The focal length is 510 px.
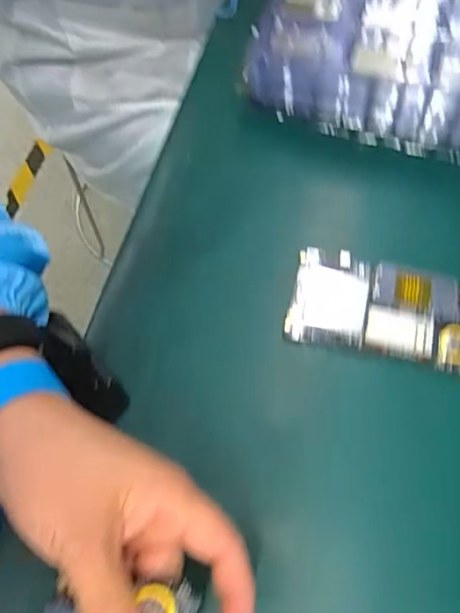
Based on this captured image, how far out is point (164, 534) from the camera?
0.745ft

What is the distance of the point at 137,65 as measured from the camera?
0.612 metres

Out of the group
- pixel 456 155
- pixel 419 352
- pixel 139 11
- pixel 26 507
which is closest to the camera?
pixel 26 507

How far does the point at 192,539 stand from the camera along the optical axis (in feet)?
0.739

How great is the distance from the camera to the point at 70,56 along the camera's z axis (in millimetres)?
609

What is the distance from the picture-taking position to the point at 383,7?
0.410 meters

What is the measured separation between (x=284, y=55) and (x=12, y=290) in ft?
0.869

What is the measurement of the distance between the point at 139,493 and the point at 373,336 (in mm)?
185

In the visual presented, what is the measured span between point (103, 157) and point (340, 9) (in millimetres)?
373

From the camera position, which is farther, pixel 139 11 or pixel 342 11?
pixel 139 11

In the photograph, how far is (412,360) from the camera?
0.329m

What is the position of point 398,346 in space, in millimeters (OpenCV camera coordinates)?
(114, 27, 331)

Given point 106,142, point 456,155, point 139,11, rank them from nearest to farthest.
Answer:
1. point 456,155
2. point 139,11
3. point 106,142

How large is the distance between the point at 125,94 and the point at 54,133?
0.468 ft

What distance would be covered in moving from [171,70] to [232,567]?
55.4 cm

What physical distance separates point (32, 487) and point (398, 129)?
0.350 meters

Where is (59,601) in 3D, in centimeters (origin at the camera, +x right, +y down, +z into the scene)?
(-7.3, 12.9, 22.8)

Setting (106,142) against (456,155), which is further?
(106,142)

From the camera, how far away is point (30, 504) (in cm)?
21.9

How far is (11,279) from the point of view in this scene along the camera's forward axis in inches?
11.47

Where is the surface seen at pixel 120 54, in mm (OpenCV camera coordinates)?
(-119, -285, 611)

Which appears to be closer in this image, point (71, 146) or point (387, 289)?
point (387, 289)

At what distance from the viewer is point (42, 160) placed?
52.28 inches
